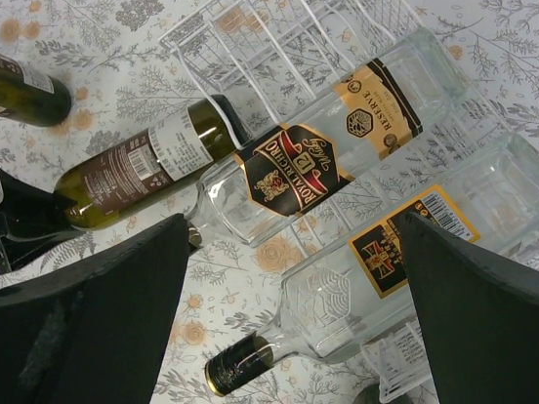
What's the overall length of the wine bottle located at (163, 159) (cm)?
18.8 cm.
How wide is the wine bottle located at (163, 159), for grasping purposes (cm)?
6.8 cm.
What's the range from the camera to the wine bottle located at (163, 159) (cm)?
37.0 cm.
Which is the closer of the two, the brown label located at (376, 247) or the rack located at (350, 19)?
The brown label.
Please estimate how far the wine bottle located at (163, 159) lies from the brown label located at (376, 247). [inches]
8.9 in.
